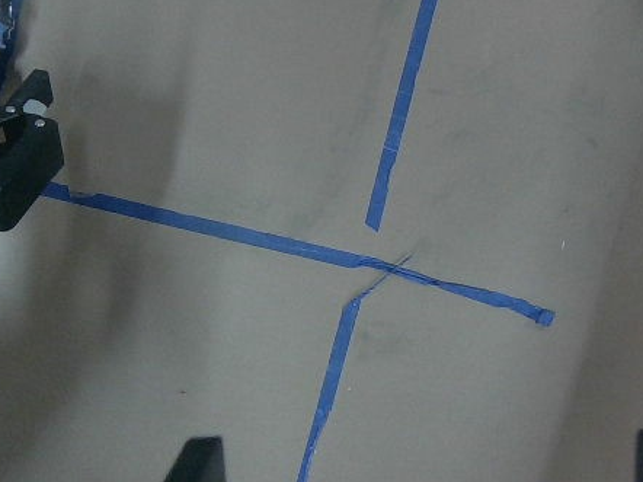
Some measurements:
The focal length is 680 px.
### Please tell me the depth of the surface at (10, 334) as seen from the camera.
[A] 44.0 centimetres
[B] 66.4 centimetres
A

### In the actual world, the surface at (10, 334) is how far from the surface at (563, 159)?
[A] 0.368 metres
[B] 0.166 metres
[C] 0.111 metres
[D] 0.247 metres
A

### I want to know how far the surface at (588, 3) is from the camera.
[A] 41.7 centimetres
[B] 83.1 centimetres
A

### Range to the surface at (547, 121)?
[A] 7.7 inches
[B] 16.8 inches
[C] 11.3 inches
B

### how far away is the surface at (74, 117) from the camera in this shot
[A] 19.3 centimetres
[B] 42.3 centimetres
B

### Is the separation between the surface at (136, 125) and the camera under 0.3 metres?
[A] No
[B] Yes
A

